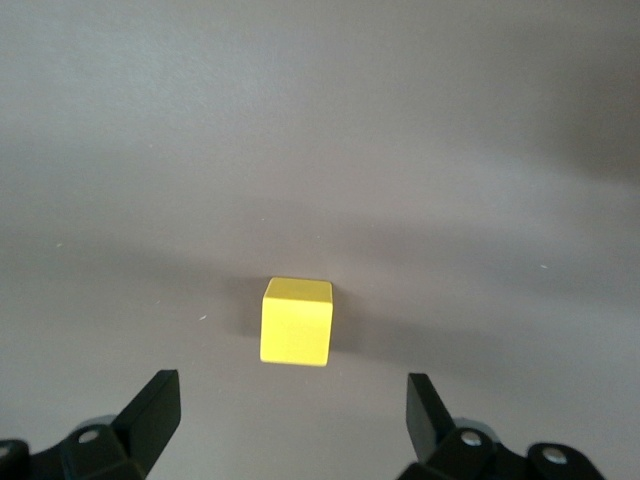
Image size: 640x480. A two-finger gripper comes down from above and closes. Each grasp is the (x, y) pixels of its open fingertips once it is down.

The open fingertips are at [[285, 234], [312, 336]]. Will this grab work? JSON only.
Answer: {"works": false, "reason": "finger_hits_object"}

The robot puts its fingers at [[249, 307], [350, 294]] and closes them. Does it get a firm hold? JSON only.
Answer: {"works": true}

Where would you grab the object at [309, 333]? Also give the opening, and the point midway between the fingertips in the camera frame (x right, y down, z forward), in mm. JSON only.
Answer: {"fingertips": [[254, 312], [343, 319]], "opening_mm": 71, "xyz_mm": [-19, 59, 307]}

